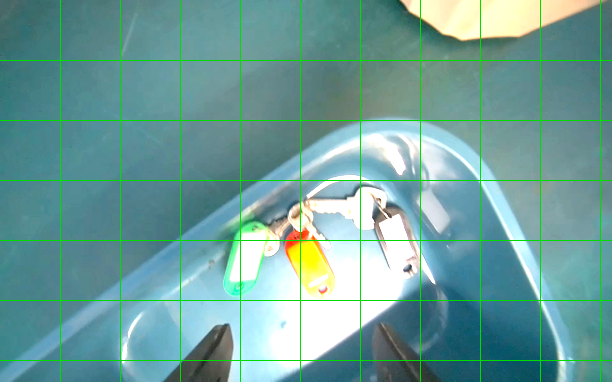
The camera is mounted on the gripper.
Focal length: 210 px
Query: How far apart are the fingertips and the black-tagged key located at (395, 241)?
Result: 79 millimetres
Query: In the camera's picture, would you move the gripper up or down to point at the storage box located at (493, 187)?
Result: up
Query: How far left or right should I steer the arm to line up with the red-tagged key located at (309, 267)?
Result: 4 millimetres right
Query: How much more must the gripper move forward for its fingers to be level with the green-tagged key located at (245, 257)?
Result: 40 millimetres
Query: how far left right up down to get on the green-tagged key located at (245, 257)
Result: 35 millimetres left, then 1 millimetre up
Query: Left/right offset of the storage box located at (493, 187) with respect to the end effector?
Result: 80 millimetres right
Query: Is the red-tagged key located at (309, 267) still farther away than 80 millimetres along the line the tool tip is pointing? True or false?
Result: false
